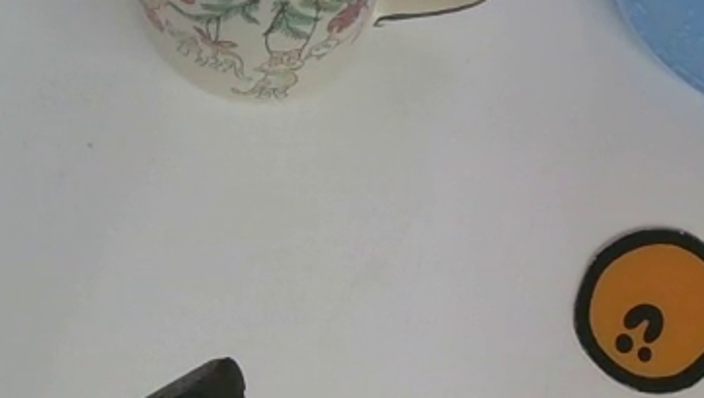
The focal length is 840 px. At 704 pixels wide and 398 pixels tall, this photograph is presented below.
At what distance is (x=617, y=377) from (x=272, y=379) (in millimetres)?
164

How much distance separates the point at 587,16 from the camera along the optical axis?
43.3 cm

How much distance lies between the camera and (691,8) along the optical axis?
1.441 feet

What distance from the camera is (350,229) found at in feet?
1.28

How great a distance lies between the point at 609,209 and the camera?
41.0 cm

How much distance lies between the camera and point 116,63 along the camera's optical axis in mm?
393

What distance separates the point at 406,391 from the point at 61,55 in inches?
8.21

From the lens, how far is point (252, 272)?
0.38m

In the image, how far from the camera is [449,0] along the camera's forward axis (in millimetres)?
387

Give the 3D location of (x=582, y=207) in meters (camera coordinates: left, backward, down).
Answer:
(-0.115, -0.408, 0.004)

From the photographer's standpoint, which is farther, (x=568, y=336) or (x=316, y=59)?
(x=568, y=336)

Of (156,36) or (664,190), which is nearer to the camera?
(156,36)

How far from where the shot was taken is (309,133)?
398 millimetres

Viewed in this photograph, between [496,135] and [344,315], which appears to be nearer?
[344,315]

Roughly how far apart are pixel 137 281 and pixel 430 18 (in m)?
0.18

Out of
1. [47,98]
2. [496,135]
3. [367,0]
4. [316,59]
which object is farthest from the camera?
[496,135]

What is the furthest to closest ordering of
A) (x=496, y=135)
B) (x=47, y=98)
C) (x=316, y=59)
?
(x=496, y=135), (x=47, y=98), (x=316, y=59)

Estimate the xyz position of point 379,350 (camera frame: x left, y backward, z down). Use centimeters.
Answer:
(-1.3, -37.9, 6.9)

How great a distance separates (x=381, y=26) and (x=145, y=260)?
6.10 inches

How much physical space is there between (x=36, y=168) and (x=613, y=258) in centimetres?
26.4

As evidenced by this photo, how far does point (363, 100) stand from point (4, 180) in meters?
0.16

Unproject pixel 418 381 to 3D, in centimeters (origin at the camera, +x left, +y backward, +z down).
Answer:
(-3.1, -37.7, 8.3)

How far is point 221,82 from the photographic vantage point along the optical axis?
1.237 feet
